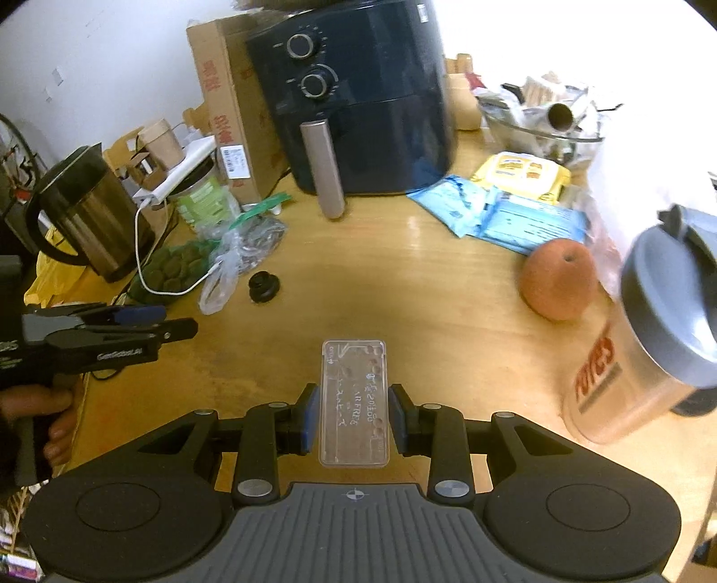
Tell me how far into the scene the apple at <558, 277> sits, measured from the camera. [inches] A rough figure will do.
Looks like 10 in.
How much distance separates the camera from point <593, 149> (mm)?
Around 333 mm.
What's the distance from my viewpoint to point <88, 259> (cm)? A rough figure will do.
52 cm.
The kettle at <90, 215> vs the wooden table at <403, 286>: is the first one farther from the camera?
yes
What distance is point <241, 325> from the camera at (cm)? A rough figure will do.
Approximately 39 cm.
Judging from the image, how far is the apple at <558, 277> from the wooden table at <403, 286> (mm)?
About 168 mm.
